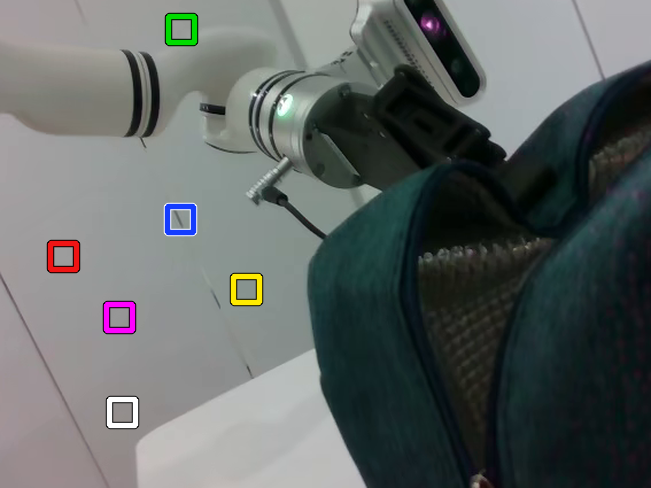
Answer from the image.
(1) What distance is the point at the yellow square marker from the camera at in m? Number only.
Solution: 1.52
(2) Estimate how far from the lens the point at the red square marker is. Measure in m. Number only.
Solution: 1.43
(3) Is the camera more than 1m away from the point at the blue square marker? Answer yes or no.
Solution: yes
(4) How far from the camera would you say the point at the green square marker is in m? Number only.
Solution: 1.46
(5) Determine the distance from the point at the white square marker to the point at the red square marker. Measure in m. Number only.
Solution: 0.35
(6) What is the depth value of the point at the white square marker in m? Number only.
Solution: 1.47
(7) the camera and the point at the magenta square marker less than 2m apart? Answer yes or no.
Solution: yes
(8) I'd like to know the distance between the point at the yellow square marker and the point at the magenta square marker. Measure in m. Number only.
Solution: 0.27
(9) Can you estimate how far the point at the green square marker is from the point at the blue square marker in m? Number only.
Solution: 0.40
